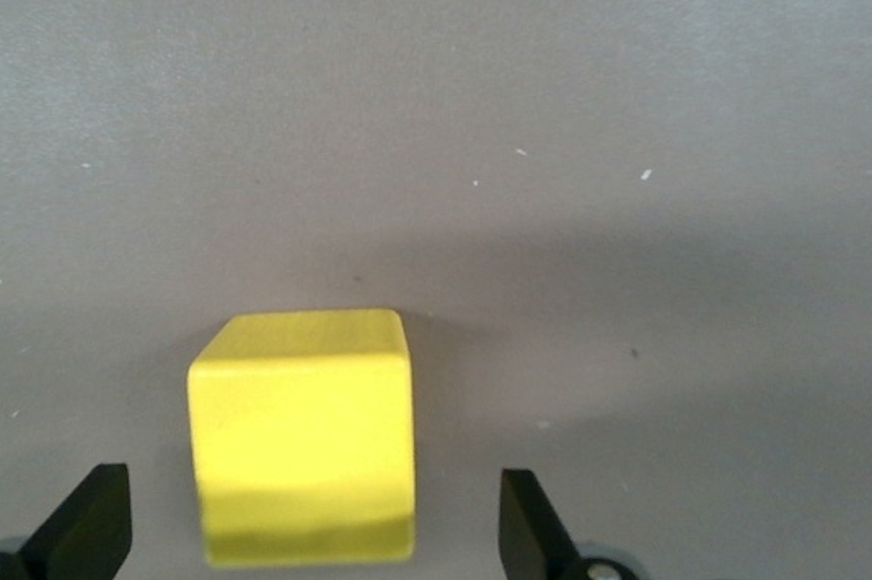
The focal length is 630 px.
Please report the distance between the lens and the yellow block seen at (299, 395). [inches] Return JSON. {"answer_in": 5.5}
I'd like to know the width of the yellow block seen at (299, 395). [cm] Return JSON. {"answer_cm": 4.9}
